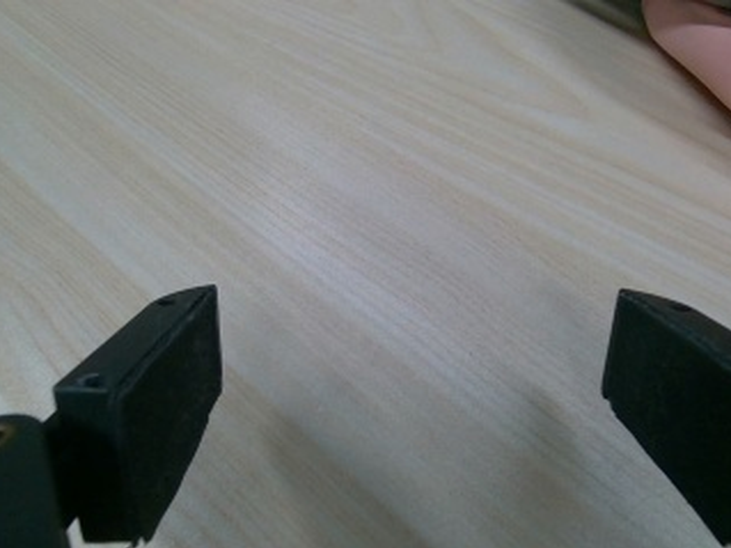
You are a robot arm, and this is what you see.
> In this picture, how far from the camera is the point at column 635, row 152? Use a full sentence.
In camera coordinates, the point at column 635, row 152 has a depth of 153 mm.
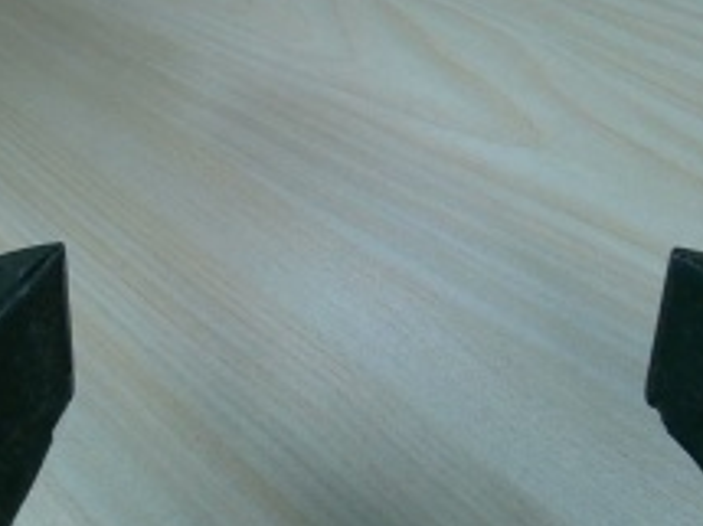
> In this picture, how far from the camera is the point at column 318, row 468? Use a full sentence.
In camera coordinates, the point at column 318, row 468 has a depth of 142 mm.
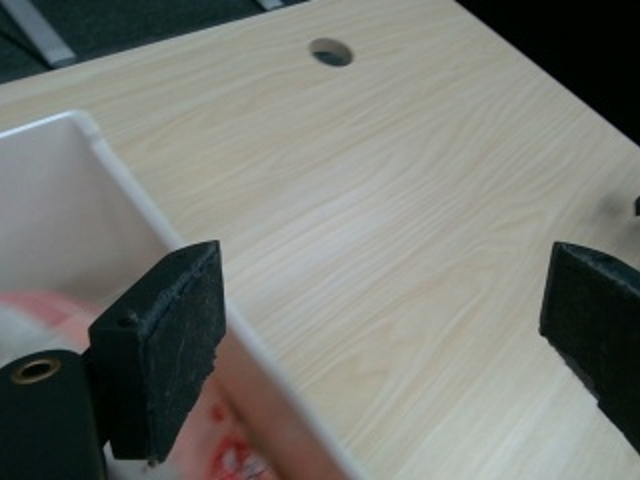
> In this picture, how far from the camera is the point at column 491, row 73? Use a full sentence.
In camera coordinates, the point at column 491, row 73 has a depth of 521 mm.
